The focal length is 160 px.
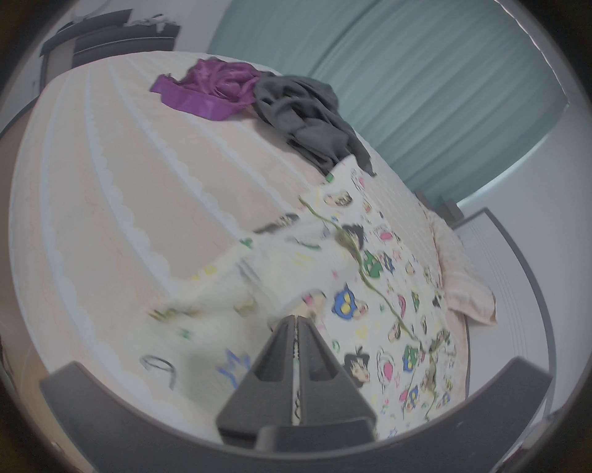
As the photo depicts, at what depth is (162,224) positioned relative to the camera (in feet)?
0.378

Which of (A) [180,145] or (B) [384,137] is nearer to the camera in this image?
(A) [180,145]

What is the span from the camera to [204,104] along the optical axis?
191 mm

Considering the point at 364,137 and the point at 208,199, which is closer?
the point at 208,199

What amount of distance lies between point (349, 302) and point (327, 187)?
0.605 feet

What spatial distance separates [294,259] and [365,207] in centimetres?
24.8

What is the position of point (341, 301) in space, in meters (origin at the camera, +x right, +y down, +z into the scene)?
(0.053, 0.074, 0.171)

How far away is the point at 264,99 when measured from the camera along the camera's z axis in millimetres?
214

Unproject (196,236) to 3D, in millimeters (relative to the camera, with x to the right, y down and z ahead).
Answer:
(-88, 0, 129)

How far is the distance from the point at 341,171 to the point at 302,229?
0.170 metres

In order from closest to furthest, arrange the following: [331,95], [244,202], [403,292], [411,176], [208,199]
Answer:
1. [208,199]
2. [244,202]
3. [403,292]
4. [331,95]
5. [411,176]

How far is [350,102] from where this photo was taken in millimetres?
1046

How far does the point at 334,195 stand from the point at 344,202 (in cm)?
2.1

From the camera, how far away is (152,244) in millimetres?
104

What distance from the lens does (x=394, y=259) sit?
0.993ft

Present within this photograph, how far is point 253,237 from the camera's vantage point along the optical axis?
154 mm

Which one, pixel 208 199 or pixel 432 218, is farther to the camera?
pixel 432 218

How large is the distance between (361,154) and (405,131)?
114.6 centimetres

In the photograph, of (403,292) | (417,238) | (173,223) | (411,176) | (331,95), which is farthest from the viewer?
(411,176)

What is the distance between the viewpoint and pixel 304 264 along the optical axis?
14.4 centimetres

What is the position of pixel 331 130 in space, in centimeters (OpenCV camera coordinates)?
(7.1, -20.5, 27.0)

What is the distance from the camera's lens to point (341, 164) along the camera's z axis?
0.283 m

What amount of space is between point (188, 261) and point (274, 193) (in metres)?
0.134
